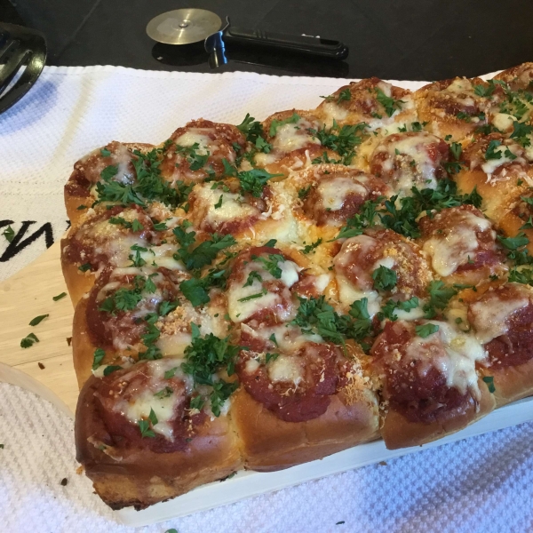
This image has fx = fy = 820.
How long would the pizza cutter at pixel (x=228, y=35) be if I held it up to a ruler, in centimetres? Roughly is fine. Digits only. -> 19
